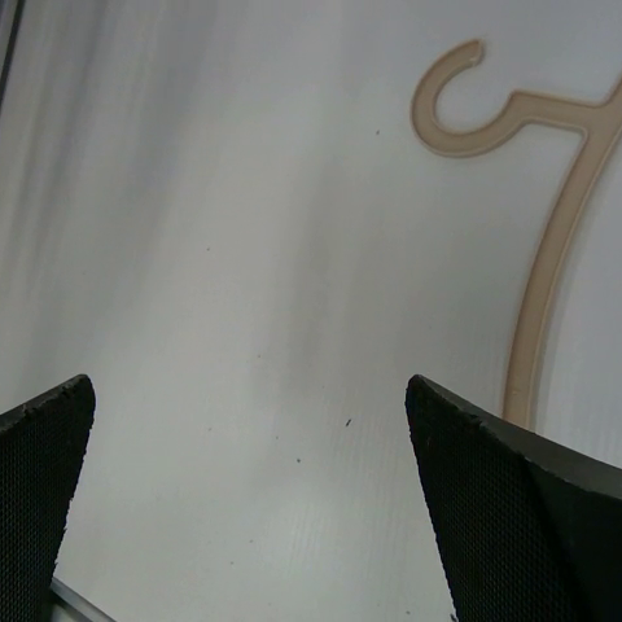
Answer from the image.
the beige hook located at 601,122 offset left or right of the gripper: right 0.199m
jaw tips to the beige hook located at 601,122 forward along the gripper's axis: 0.187m
